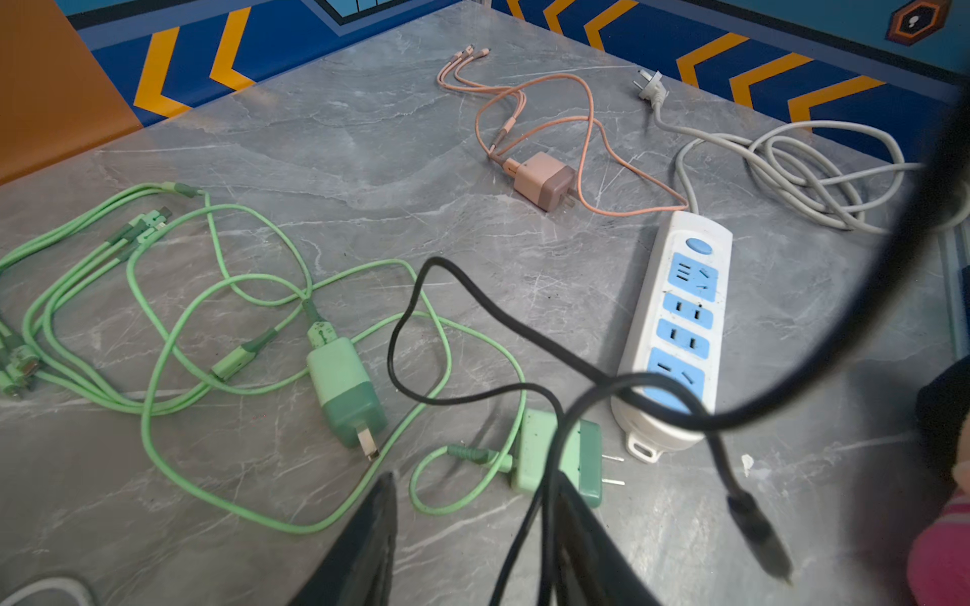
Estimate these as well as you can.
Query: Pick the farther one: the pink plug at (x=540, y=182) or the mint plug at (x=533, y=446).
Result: The pink plug
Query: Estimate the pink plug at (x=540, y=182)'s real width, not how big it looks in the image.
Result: 0.048 m
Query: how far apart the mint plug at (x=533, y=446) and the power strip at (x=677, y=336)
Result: 0.123 m
